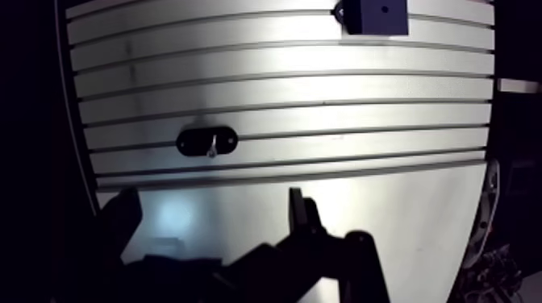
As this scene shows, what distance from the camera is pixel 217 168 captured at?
53.4 cm

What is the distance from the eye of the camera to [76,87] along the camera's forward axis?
0.472m

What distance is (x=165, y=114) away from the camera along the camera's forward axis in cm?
50.0

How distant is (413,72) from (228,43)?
318 mm

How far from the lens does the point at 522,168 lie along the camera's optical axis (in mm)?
1636

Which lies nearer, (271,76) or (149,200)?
(271,76)

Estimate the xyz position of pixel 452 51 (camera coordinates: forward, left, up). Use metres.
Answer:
(0.461, -0.333, 0.197)

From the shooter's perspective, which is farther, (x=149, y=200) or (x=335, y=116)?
(x=149, y=200)

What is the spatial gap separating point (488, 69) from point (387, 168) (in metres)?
0.293

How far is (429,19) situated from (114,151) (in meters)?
0.613

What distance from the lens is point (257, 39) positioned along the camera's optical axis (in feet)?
1.499

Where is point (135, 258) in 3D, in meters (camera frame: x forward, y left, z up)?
(0.588, 0.279, -0.208)

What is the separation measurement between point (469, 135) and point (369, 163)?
22.4 cm

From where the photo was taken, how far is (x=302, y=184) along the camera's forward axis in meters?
0.537

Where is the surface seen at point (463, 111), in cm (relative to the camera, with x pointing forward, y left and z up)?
(50.2, -37.5, 9.3)

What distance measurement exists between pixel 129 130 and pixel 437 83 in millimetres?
556

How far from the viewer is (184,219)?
21.85 inches

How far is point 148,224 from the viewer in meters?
0.560

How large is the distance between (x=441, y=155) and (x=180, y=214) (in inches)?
20.19

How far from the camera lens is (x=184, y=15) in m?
0.439
